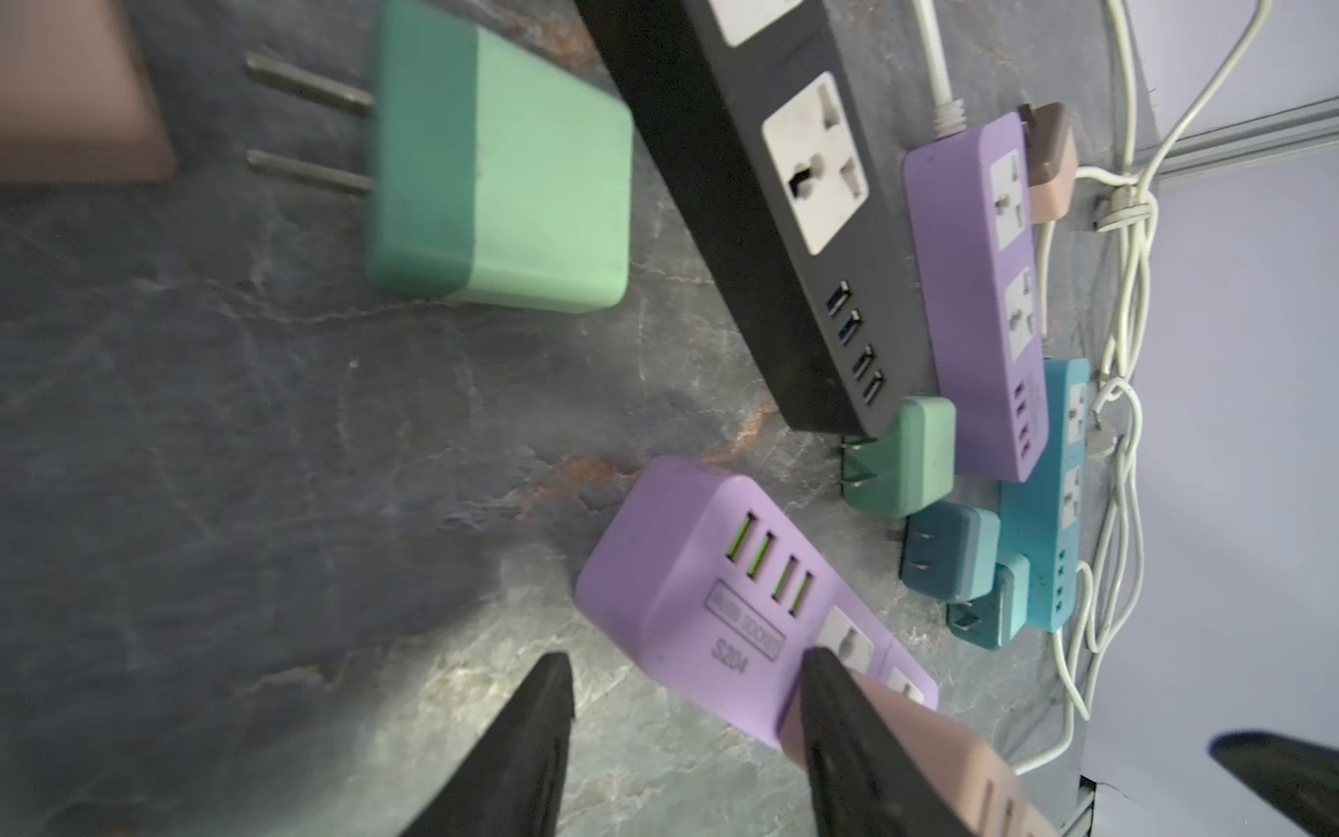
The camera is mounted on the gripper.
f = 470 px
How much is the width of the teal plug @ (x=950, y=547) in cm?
4.4 cm
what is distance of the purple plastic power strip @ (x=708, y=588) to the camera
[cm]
11.2 cm
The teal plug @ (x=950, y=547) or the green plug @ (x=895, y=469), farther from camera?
the teal plug
